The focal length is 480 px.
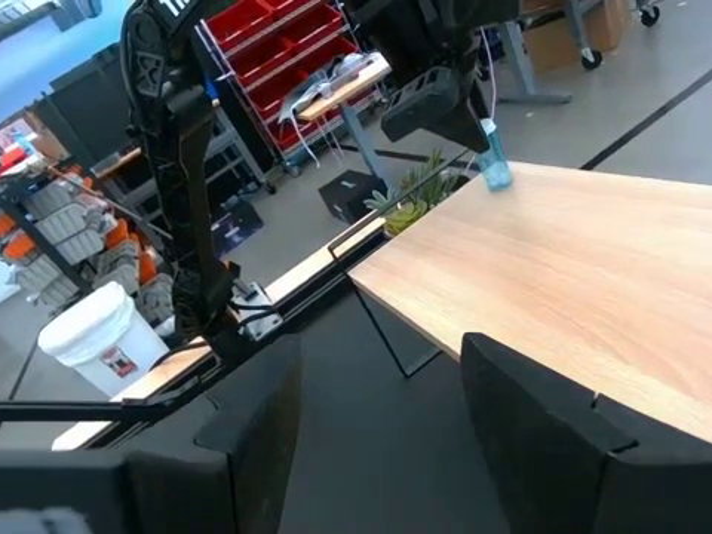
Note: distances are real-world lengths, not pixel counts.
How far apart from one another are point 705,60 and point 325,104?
2.03m

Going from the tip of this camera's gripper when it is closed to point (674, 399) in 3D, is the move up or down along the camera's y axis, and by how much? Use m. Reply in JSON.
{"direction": "down", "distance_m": 0.040}

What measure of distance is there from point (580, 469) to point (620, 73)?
3.51 metres

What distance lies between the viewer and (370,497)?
42.6 centimetres

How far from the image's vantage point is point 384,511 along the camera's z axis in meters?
0.41

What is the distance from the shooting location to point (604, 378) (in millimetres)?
243

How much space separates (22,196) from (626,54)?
364.3cm

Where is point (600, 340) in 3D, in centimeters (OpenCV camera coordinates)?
(13.1, 4.0, 26.2)

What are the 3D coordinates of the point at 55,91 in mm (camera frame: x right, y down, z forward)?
(-2428, -1419, 3735)

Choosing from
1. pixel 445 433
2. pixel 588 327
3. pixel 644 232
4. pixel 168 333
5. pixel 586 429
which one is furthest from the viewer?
pixel 168 333

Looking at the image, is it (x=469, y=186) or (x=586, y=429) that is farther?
(x=469, y=186)

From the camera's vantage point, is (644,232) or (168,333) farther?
(168,333)

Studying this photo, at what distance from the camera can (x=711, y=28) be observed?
2.86 meters

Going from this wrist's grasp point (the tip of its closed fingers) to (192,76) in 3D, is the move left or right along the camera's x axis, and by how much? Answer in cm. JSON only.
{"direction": "left", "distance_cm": 17.2}

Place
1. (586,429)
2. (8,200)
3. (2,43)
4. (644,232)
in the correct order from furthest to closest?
(2,43), (8,200), (644,232), (586,429)

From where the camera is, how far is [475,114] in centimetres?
36.1

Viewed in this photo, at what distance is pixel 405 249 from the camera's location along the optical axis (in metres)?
0.44

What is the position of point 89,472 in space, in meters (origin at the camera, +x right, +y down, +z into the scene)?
(-0.019, 0.015, 0.033)

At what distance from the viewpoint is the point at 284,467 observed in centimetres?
8.6

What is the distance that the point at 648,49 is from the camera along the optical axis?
3.05 m

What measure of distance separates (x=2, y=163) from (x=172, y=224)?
109.12 inches

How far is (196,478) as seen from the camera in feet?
0.15

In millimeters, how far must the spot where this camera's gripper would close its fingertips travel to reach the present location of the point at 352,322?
552

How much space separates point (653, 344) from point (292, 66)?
14.227ft

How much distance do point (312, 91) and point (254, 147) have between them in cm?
192.8

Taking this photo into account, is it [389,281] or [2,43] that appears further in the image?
[2,43]

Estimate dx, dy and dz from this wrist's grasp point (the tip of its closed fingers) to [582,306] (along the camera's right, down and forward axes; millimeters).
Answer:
(128, 4, 179)
